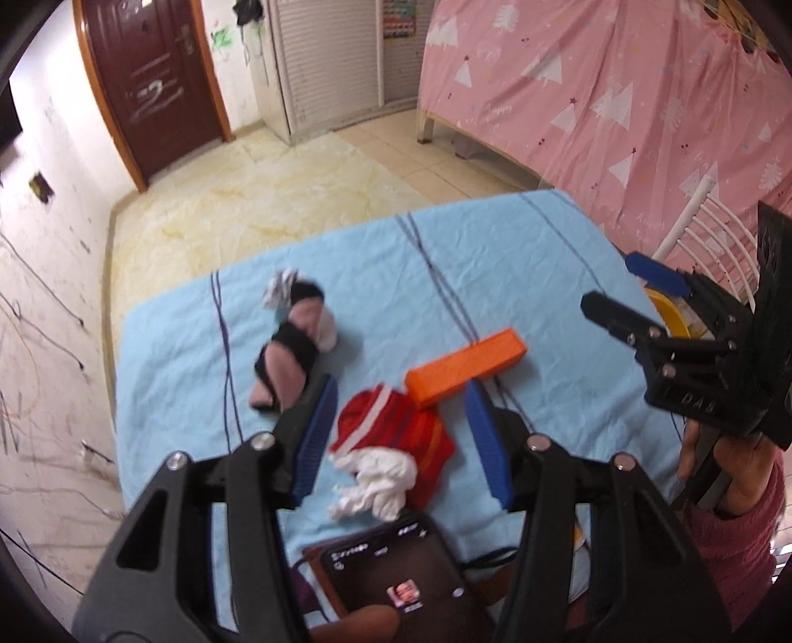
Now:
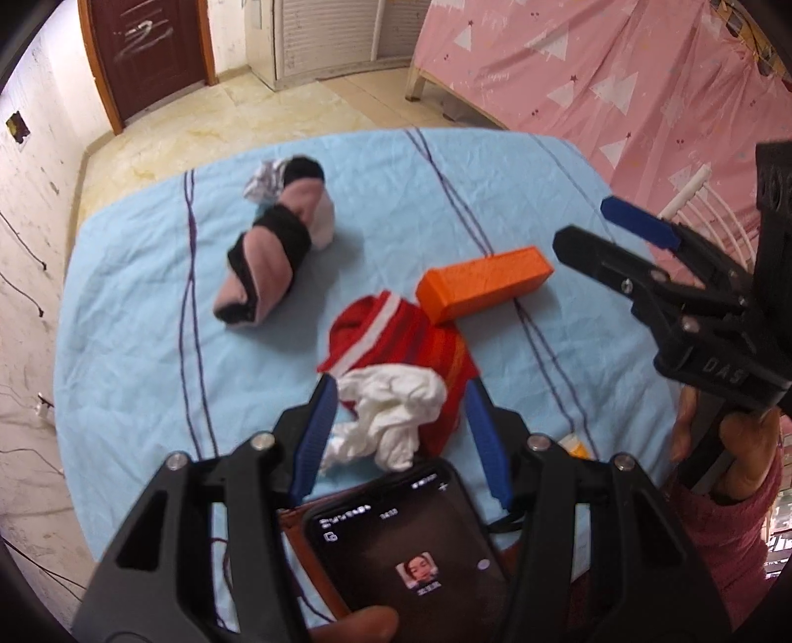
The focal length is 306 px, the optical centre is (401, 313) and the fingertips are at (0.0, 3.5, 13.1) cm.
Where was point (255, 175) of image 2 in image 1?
[269, 287]
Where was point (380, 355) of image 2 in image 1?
[372, 439]
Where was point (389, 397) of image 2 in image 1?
[376, 472]
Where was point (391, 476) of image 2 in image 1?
[384, 525]
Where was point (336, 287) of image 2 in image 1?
[342, 381]
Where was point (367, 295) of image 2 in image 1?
[365, 389]
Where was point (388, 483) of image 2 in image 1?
[381, 530]
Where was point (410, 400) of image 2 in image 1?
[389, 476]
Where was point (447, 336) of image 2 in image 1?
[427, 420]
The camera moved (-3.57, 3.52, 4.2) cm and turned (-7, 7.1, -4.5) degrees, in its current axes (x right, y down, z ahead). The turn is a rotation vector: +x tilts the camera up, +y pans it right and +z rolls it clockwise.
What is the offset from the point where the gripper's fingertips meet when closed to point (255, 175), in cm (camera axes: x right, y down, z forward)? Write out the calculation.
In image 1: (269, 287)
Lens distortion: too large to triangulate
Estimated depth ~ 17.7 cm
Right of the camera ~ -10.0 cm
Down from the camera ~ -9.4 cm
Offset = (right, down, depth) - fingertips = (-10.0, -9.4, 17.7) - (0.0, 3.5, 13.1) = (-10.0, -12.9, 4.6) cm
Between the fingers? no
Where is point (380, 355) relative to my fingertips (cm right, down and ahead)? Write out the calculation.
In image 1: (372, 439)
Lens distortion: small
Corrected for the turn = (372, 439) rotated by (7, -7.1, 4.5) degrees = (327, 395)
Parallax in x = 327 - 380 = -53 px
Pixels from centre = 327 - 401 = -74 px
Depth = (focal length * move right - pixels from centre * move ahead) / parallax = (306 * (-3.57) - (-74) * 4.2) / (-53) = (-1092.42 - (-310.8)) / (-53) = -781.62 / (-53) = 14.7 cm
Right of the camera = (x - centre x) * depth / focal length = (380 - 401) * 14.7 / 306 = -1.0 cm
Down from the camera = (y - centre y) * depth / focal length = (355 - 313) * 14.7 / 306 = 2.0 cm
Offset = (right, down, depth) - fingertips = (-1.0, 2.0, 14.7) - (0.0, 3.5, 13.1) = (-1.0, -1.5, 1.6) cm
Between the fingers? no
